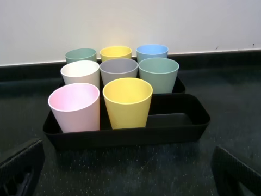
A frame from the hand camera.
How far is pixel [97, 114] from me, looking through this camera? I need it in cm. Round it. About 28 centimeters.
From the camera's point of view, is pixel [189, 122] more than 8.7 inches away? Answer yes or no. Yes.
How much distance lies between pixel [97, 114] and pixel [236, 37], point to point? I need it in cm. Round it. About 47 centimeters.
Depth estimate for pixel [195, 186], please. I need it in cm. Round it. About 24 centimeters.
